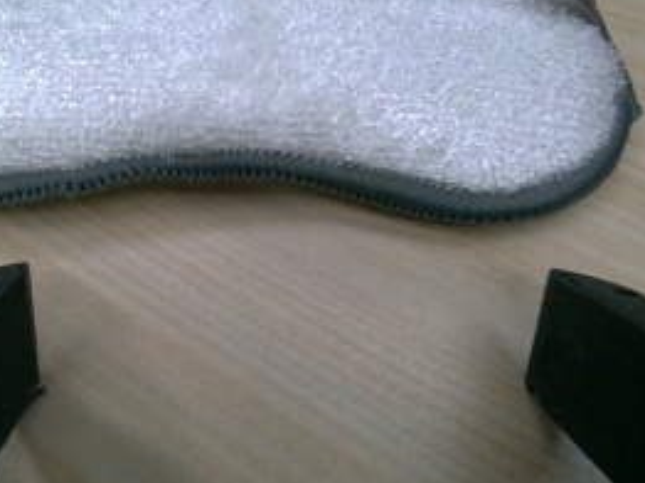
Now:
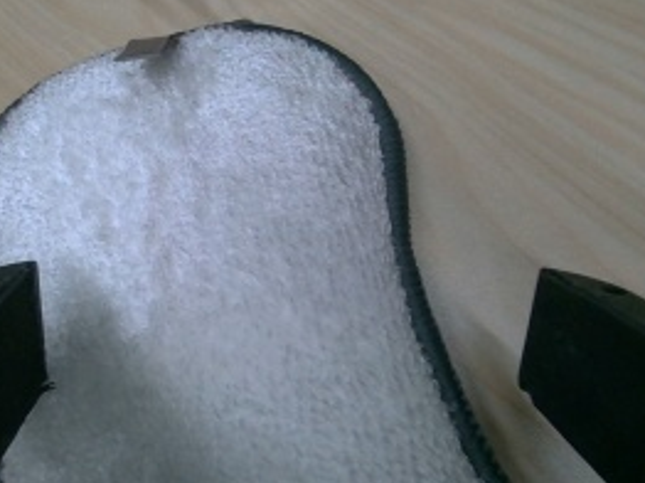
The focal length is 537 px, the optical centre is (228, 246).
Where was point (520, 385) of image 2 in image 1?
on the gripper
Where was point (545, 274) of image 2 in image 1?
on the gripper
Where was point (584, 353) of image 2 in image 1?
on the gripper
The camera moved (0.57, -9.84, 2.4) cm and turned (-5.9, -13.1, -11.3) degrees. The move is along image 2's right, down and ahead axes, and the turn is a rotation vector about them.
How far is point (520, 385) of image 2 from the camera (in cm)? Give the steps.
In image 1: it moves with the camera, so can't triangulate
Depth by eye ≈ 9.9 cm
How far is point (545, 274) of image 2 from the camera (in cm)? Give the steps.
In image 1: it moves with the camera, so can't triangulate
Depth by eye ≈ 8.1 cm
